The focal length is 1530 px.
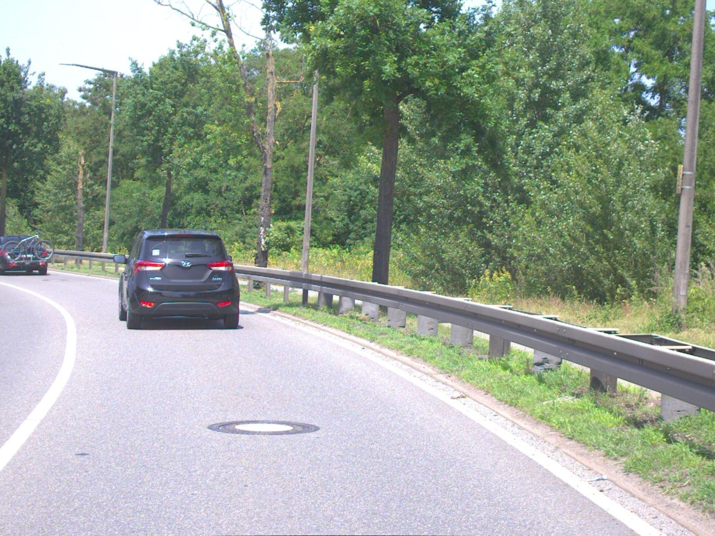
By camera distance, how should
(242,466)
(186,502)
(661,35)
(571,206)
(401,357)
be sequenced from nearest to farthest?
(186,502) → (242,466) → (401,357) → (571,206) → (661,35)

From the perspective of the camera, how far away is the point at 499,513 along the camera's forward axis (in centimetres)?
843

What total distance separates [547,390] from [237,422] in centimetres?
294

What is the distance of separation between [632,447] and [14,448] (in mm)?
4230

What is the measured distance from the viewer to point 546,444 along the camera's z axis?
35.9ft

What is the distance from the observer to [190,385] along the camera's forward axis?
15.1 m

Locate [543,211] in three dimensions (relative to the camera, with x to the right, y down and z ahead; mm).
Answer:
(4265, -1300, 35278)

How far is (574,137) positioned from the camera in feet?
122

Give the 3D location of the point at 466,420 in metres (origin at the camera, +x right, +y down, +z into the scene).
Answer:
(0.88, 1.22, 12.34)

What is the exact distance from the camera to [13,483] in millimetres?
9233

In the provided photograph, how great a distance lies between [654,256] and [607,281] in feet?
7.09

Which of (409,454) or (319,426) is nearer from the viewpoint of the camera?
(409,454)

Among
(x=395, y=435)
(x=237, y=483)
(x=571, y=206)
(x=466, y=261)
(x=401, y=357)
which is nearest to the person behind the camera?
(x=237, y=483)

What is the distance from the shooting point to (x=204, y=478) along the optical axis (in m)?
9.41

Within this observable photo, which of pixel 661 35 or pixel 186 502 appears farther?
pixel 661 35

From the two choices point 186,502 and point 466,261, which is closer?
point 186,502

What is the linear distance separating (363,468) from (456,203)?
28146 millimetres

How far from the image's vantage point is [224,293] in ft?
76.5

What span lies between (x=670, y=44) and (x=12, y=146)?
108 ft

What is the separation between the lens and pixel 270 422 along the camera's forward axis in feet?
40.2

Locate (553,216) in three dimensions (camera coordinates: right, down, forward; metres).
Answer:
(4.45, -1.16, 34.81)

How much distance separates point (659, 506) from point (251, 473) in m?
2.60

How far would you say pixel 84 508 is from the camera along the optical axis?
8.38 meters
